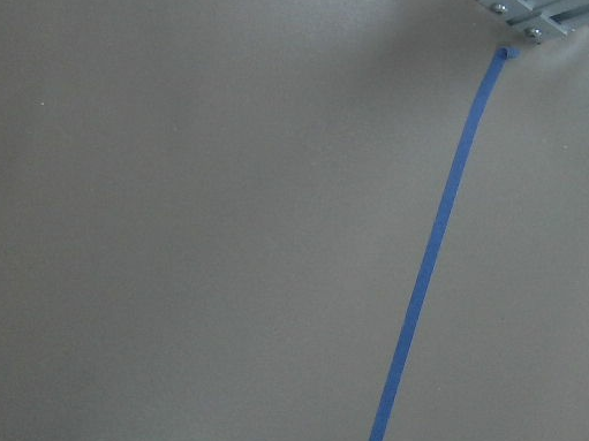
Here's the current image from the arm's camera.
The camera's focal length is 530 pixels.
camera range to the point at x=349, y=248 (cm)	31.9
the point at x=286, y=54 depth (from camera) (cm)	29.5
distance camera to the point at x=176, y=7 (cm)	26.9
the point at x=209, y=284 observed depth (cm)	28.5
